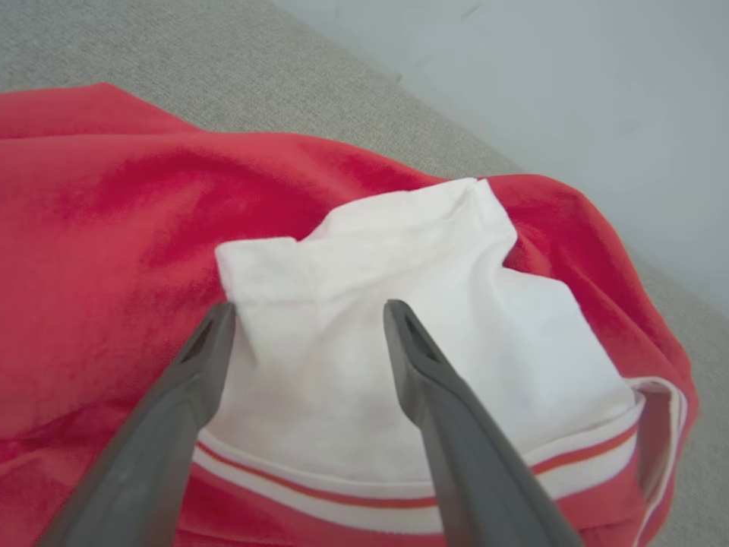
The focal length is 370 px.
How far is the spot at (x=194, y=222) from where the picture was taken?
13.2 centimetres

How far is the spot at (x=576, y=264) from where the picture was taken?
19.8 centimetres

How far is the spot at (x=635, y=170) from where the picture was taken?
41.2 centimetres

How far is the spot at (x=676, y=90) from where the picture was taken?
35.2 centimetres

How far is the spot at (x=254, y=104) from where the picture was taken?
19.0 centimetres

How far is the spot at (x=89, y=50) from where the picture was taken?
17.1 centimetres

